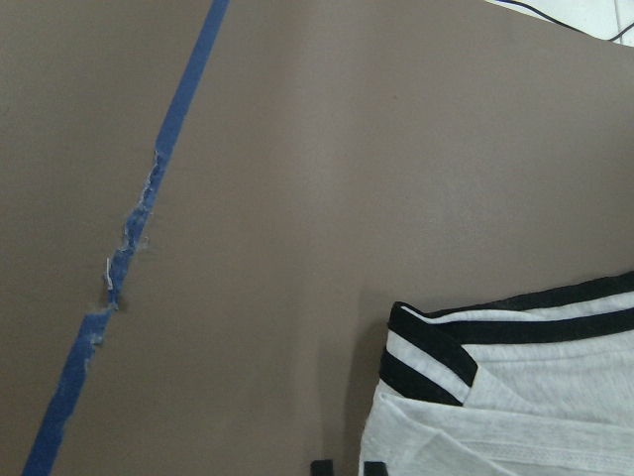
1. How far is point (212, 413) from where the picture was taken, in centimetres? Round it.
Roughly 20 cm
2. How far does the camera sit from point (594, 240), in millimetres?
Roughly 279 mm
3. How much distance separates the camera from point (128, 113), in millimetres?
Roughly 251 mm
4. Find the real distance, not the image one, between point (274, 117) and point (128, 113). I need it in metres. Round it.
Roughly 0.08 m
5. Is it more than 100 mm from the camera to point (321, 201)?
Yep
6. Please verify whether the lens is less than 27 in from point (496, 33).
Yep
